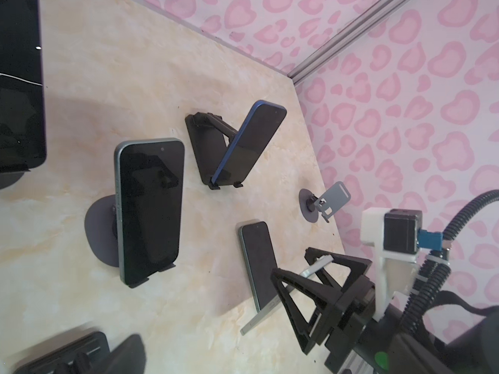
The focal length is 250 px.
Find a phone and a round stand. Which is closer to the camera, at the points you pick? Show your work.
Phone: pixel (148, 161), depth ≈ 23.8 cm
Round stand: pixel (310, 212), depth ≈ 63.9 cm
Compare the depths: 23.8 < 63.9
Closer: phone
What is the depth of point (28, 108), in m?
0.193
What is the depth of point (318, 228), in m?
0.651
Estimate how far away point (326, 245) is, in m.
0.657
